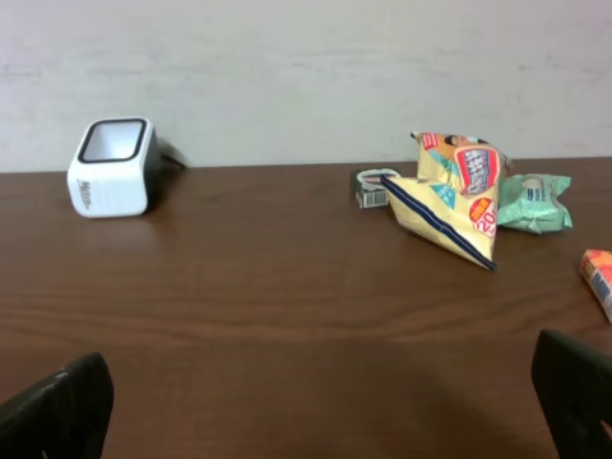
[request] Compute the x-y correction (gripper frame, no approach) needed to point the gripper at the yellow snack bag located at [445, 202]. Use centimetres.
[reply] The sideways and vertical offset from the gripper's axis to the yellow snack bag located at [445, 202] is 12.9 cm to the right and 7.2 cm down.
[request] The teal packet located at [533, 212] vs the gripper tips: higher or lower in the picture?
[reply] The teal packet located at [533, 212] is higher in the picture.
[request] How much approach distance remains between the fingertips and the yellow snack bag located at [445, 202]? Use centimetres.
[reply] The yellow snack bag located at [445, 202] is 30.2 cm ahead.
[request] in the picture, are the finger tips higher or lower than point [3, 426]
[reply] The finger tips are higher in the picture.
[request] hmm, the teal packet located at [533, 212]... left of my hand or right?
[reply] The answer is right.
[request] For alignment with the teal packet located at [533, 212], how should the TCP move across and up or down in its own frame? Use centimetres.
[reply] In gripper coordinates, pointing the fingers straight at the teal packet located at [533, 212] calls for a shift of 22.7 cm to the right and 8.9 cm down.
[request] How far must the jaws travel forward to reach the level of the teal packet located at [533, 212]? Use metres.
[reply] About 0.320 m, forward only.
